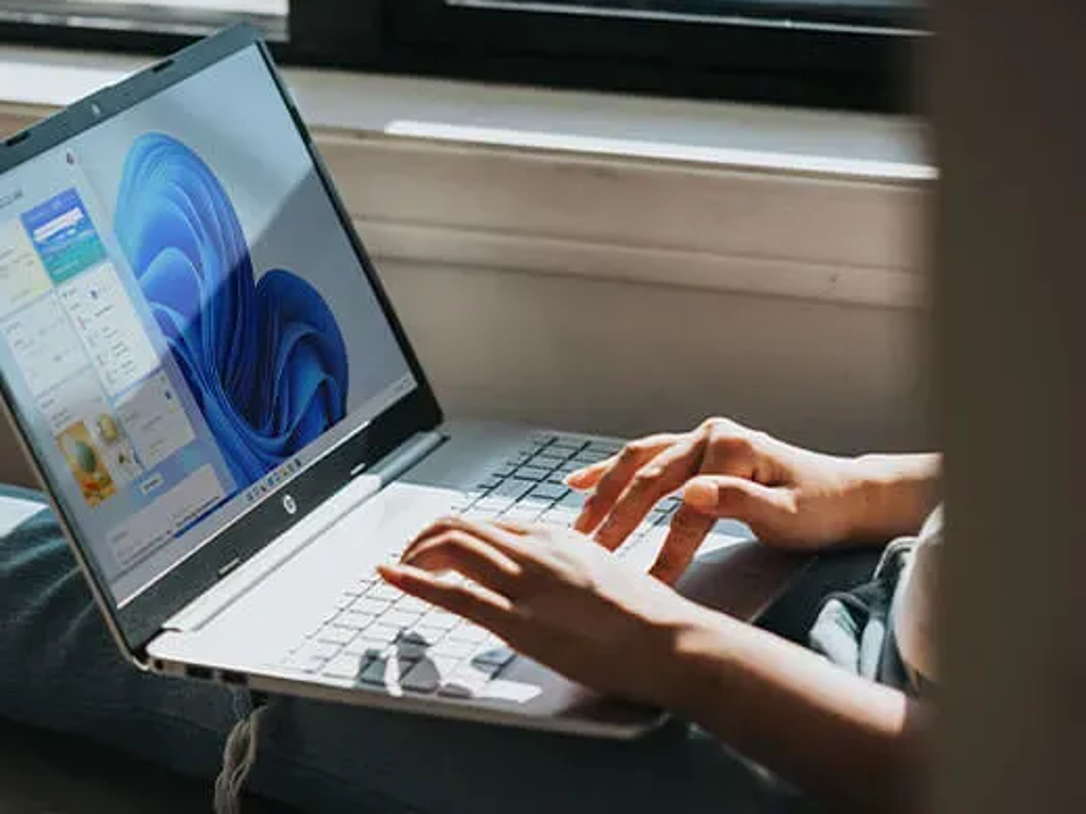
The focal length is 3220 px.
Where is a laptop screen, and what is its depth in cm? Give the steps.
Position in the image: (172, 316)
Opposite edges: (163, 90), (184, 554)
Size in pixels = √((184 - 163)² + (554 - 90)²) = 464 px
True size ≈ 20.5 cm
Distance = focal length × true size / size in pixels = 3220 × 20.5 / 464 = 142.3 cm
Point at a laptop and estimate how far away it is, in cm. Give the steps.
Position in the image: (251, 401)
Opposite edges: (1, 145), (583, 733)
Size in pixels = √((583 - 1)² + (733 - 145)²) = 827 px
True size ≈ 36.4 cm
Distance = focal length × true size / size in pixels = 3220 × 36.4 / 827 = 141.7 cm
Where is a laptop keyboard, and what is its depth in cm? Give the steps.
Position in the image: (439, 635)
Opposite edges: (335, 681), (615, 443)
Size in pixels = √((615 - 335)² + (681 - 443)²) = 367 px
True size ≈ 15.4 cm
Distance = focal length × true size / size in pixels = 3220 × 15.4 / 367 = 135.1 cm
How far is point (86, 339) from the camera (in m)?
1.378
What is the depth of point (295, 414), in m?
1.475
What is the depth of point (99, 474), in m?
1.371
